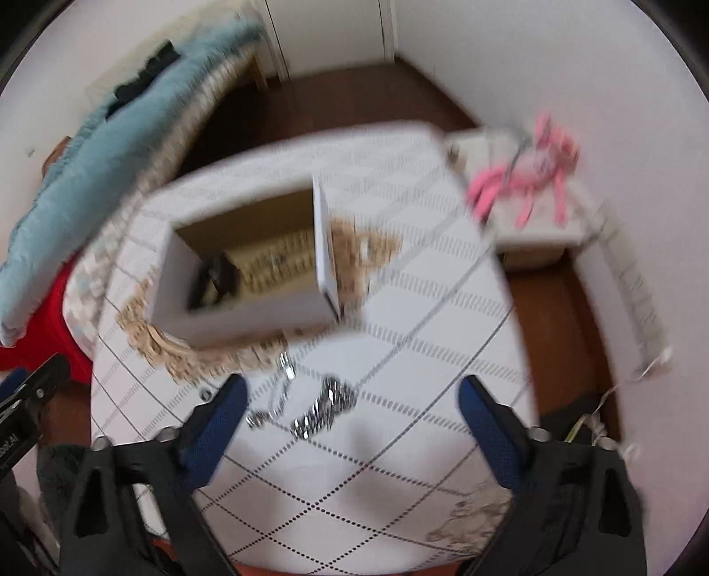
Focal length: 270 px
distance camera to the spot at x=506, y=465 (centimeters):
6
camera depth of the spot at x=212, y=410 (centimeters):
8
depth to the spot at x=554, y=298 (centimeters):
66
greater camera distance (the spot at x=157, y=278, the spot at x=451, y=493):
spot at x=157, y=278
